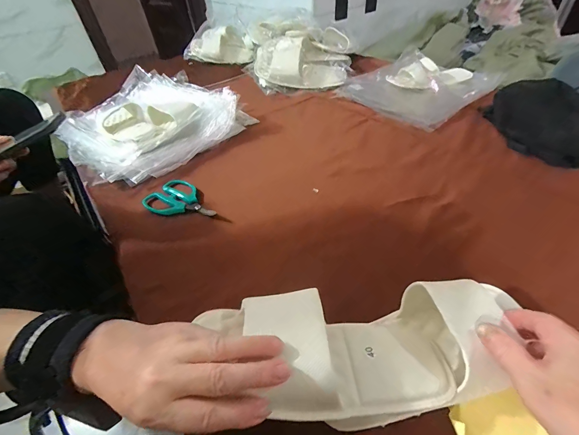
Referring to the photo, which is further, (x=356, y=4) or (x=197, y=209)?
(x=356, y=4)

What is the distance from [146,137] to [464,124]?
0.680m

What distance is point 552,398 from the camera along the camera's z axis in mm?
186

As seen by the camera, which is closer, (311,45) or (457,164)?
(457,164)

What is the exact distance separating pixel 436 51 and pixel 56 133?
201.0 cm

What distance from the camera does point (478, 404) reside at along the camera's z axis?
0.255 metres

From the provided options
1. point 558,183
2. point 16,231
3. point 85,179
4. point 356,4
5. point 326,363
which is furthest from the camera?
point 356,4

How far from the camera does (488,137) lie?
1.905 feet

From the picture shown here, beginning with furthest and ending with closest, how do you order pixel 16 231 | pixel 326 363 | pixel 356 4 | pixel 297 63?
pixel 356 4
pixel 297 63
pixel 16 231
pixel 326 363

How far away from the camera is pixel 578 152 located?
49.2 centimetres

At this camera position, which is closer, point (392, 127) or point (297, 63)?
point (392, 127)

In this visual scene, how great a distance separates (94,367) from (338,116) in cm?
65.2

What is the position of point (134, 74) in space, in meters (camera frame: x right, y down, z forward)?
(-0.412, -0.380, 0.761)

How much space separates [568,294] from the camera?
1.097 feet

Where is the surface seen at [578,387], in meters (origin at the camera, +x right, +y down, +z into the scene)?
(0.181, 0.106, 0.180)

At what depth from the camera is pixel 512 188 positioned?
18.92 inches

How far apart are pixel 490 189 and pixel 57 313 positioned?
1.989ft

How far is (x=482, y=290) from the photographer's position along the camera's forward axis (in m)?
0.302

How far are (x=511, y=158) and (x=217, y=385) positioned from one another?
2.004 ft

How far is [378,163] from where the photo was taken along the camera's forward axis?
56.6 cm

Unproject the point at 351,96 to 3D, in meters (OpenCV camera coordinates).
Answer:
(0.164, -0.317, 0.753)

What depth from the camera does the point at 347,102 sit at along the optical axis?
737 mm

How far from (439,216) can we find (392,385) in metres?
0.282
